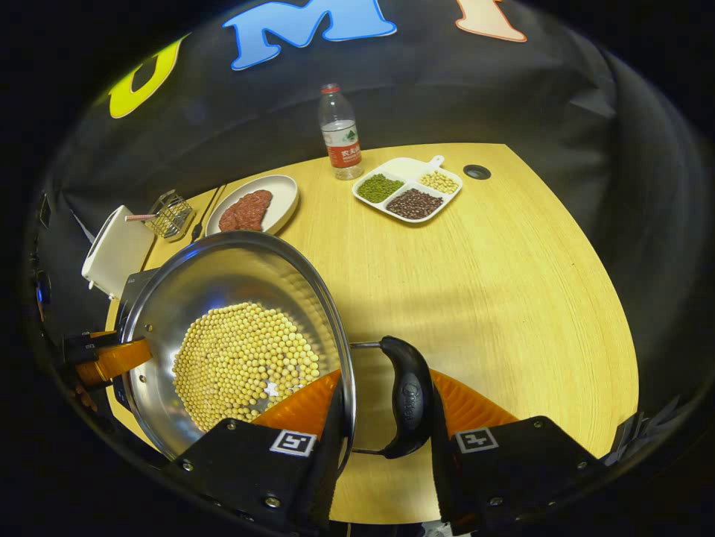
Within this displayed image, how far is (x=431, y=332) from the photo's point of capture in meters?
0.251

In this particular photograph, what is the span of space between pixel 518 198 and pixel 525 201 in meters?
0.016

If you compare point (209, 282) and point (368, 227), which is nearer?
point (209, 282)

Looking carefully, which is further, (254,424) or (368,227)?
(368,227)

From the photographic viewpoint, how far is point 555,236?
0.280 metres

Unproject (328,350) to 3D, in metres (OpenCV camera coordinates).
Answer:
(-0.023, 0.069, 0.172)

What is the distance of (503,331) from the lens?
22.8 cm

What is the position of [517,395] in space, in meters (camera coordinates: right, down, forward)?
(0.165, 0.151, 0.180)

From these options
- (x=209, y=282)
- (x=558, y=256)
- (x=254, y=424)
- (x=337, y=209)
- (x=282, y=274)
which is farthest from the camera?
(x=337, y=209)

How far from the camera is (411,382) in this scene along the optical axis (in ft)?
0.333

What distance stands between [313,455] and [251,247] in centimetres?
17.5

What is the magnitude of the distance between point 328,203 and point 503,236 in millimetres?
297

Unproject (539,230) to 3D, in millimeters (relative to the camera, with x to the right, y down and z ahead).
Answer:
(276, -69, 292)

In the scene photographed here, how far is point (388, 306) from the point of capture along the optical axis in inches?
11.14

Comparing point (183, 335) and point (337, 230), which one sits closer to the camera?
point (183, 335)

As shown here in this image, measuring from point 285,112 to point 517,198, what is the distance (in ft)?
1.649

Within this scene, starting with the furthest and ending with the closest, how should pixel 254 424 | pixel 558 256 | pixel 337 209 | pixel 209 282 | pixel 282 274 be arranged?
pixel 337 209, pixel 558 256, pixel 209 282, pixel 282 274, pixel 254 424

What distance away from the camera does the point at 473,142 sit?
1.538 feet

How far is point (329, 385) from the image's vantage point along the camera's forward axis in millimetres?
116

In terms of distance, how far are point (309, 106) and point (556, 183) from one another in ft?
2.247

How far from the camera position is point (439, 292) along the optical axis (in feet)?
0.908

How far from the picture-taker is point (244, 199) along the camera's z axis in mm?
432

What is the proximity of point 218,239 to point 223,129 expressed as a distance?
1.451 feet
